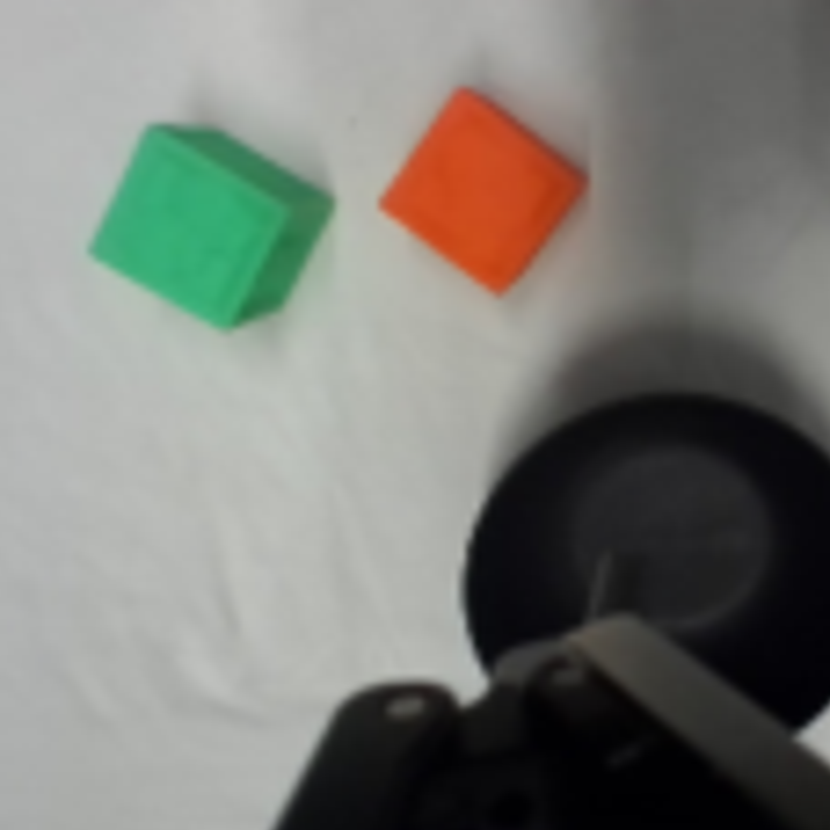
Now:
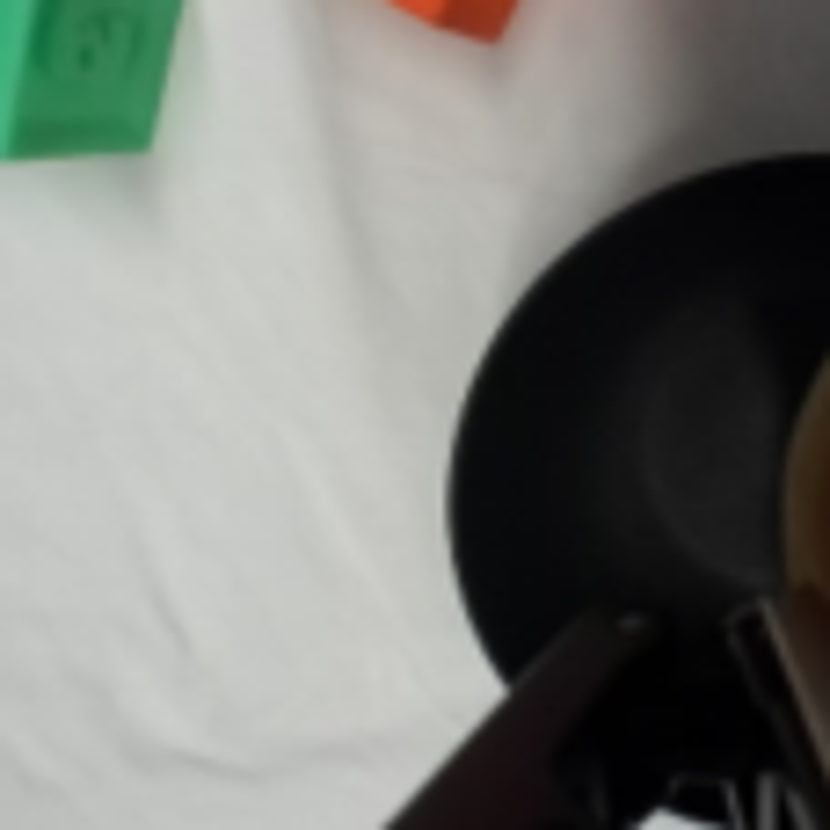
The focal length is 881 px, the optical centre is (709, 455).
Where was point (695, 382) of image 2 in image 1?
[611, 491]
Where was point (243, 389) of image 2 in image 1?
[314, 461]
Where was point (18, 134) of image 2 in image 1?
[238, 315]
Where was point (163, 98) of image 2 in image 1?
[300, 281]
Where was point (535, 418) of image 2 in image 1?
[518, 509]
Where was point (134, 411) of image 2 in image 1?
[234, 466]
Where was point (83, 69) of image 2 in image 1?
[272, 275]
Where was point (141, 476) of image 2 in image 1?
[229, 509]
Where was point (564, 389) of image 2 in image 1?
[536, 492]
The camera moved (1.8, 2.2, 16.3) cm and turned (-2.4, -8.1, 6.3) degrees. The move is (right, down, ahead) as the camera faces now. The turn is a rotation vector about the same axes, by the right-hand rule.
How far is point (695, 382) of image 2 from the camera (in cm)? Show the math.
In image 1: (611, 491)
Lens distortion: small
Without the rotation = (611, 491) rotated by (2.4, 8.1, -6.3) degrees = (738, 458)
Disparity in y = 458 - 382 = 76 px
Pixels from centre = 458 - 455 = 3 px
Depth = (focal length × move down - pixels from centre × move ahead) / disparity = (881 × 2.2 - 3 × 16.3) / 76 = (1938.2 - 48.9) / 76 = 1889.3 / 76 = 24.9 cm
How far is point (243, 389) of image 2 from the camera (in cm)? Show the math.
In image 1: (314, 461)
Lens distortion: small
Without the rotation = (314, 461) rotated by (2.4, 8.1, -6.3) degrees = (456, 459)
Disparity in x = 456 - 243 = 213 px
Pixels from centre = 456 - 709 = -253 px
Depth = (focal length × move right - pixels from centre × move ahead) / disparity = (881 × 1.8 - (-253) × 16.3) / 213 = (1585.8 - (-4123.9)) / 213 = 5709.7 / 213 = 26.8 cm
